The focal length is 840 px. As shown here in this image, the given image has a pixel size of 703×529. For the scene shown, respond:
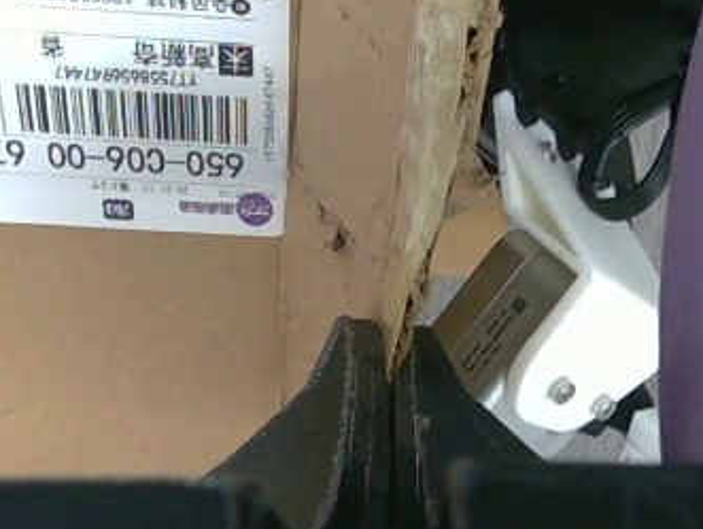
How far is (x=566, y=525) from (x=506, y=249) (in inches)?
5.89

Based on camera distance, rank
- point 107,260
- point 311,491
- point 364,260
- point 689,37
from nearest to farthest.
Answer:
point 311,491, point 364,260, point 107,260, point 689,37

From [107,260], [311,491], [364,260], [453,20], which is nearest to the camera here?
[311,491]

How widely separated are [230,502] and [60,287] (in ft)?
0.438

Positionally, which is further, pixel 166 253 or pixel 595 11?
pixel 595 11

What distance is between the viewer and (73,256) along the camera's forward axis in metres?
0.156

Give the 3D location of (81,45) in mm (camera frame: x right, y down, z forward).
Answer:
(-43, -35, 135)

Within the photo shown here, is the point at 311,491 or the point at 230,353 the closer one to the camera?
the point at 311,491

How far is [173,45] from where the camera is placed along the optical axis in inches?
5.25

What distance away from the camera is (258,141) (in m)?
0.140

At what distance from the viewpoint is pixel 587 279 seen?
0.534ft

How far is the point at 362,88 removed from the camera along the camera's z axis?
0.407 feet

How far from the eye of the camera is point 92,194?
149 millimetres

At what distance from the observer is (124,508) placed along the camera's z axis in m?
0.034

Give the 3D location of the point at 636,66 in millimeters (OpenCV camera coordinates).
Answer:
(67, -46, 190)

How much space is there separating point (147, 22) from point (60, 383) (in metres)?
0.077

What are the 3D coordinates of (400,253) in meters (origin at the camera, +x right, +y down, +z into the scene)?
(0.007, -0.002, 0.124)

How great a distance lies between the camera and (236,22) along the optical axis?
0.427 ft

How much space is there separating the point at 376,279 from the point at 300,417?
3.9 cm

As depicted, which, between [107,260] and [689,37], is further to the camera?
[689,37]

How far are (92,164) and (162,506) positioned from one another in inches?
4.73

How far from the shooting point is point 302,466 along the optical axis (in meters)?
0.084

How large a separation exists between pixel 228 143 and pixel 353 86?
1.05 inches
